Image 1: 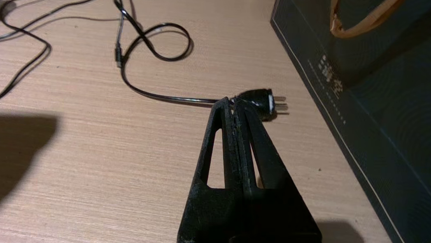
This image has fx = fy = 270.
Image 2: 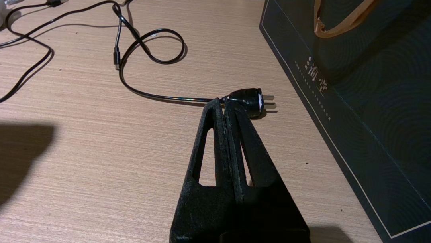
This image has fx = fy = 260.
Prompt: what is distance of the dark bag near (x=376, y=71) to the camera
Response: The depth is 198 mm.

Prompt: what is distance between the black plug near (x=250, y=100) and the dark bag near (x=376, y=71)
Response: Close to 114 mm.

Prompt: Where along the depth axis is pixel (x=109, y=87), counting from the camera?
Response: I'd estimate 302 mm.

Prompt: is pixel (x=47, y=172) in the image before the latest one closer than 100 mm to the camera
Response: no

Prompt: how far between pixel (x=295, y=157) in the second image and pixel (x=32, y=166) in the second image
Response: They're about 255 mm apart.

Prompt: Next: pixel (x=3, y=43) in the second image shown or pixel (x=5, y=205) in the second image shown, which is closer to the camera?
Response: It's pixel (x=5, y=205) in the second image shown.

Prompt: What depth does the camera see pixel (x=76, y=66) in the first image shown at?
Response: I'd estimate 312 mm.

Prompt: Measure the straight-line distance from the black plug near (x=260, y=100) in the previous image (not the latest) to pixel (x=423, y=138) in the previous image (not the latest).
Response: 135 mm

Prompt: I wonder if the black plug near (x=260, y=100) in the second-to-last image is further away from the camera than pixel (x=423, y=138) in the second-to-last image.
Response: yes

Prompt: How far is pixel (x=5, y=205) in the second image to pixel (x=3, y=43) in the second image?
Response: Estimated: 256 mm.

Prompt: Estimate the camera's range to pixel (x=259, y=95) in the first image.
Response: 269 mm from the camera.

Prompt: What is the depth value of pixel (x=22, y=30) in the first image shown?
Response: 352 mm.

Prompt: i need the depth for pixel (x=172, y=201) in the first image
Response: Looks like 222 mm.

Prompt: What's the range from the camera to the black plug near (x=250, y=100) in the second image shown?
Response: 273 mm, roughly.

